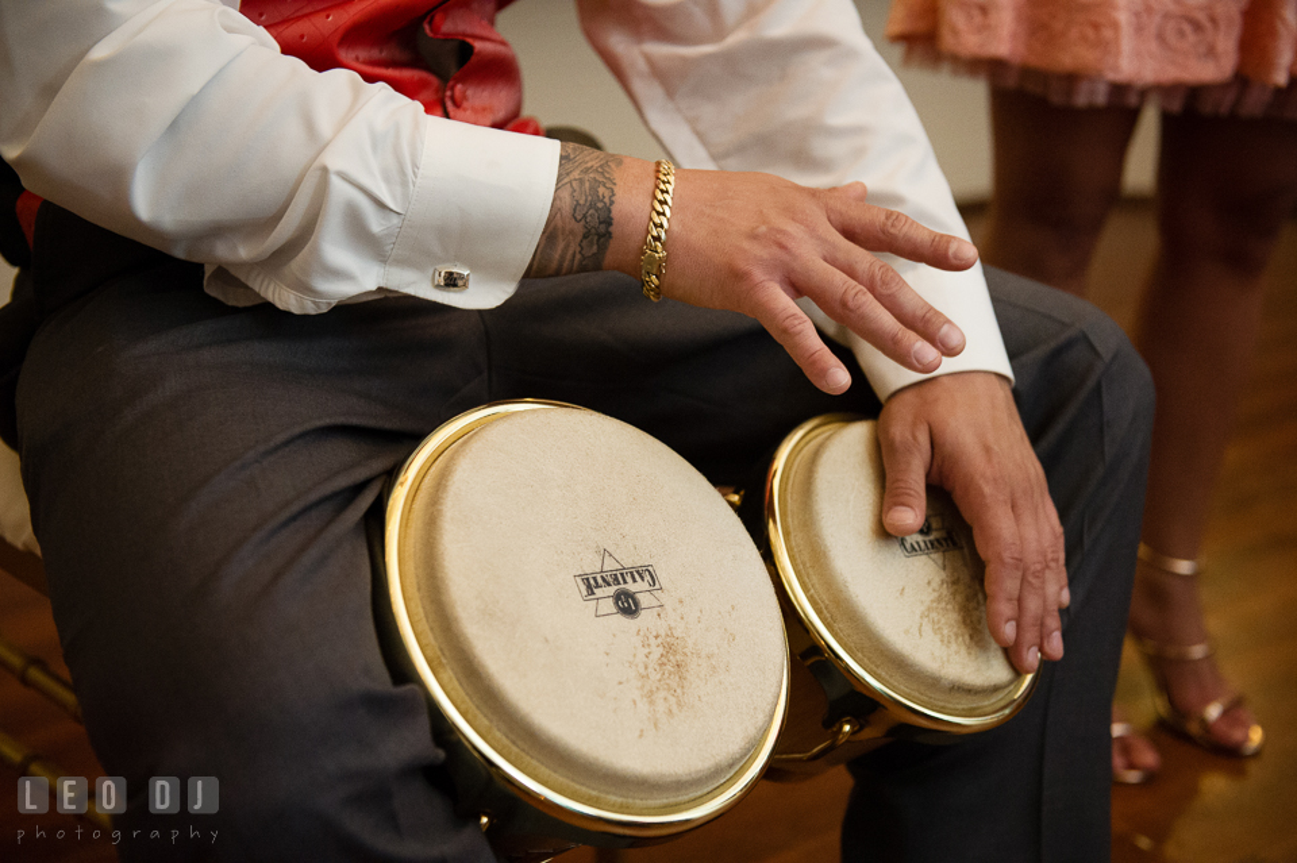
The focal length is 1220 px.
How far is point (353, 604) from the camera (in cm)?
48.5
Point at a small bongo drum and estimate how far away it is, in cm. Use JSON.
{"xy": [876, 607], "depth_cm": 57.2}
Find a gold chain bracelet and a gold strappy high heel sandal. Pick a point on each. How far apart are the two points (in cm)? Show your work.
Gold chain bracelet: at (658, 231), depth ≈ 59.3 cm
Gold strappy high heel sandal: at (1190, 654), depth ≈ 105.3 cm
Difference across the image ≈ 54.5 cm
Depth difference = 105.3 - 59.3 = 46.0 cm
Distance = √(difference across the image² + depth difference²) = √(54.5² + 46.0²) = 71.3 cm
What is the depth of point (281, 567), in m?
0.485
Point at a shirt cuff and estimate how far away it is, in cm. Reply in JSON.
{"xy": [945, 299], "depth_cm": 66.1}
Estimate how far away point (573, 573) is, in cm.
50.8
